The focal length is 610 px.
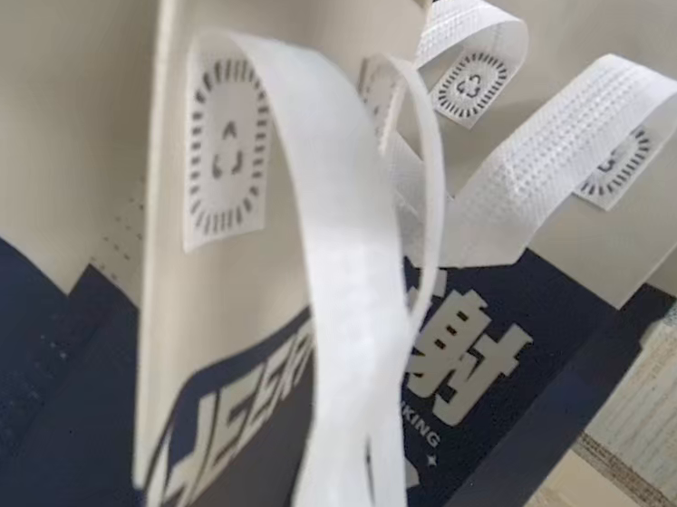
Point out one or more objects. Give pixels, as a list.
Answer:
- bag (234, 258)

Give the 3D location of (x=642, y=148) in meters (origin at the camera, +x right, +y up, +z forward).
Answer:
(0.097, 0.035, 0.250)

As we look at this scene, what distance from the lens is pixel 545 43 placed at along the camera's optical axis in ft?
0.918

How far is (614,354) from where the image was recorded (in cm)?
27.8

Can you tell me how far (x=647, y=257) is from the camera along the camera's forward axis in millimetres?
252

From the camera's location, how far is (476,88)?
11.13 inches

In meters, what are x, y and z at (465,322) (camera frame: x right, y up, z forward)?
(0.045, -0.024, 0.269)

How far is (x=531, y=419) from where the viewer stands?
0.267m

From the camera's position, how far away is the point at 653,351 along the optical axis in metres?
0.618

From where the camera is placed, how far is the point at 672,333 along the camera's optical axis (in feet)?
2.002

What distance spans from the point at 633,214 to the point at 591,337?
4.3cm

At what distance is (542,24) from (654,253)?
0.095m

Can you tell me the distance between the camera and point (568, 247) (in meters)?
0.261
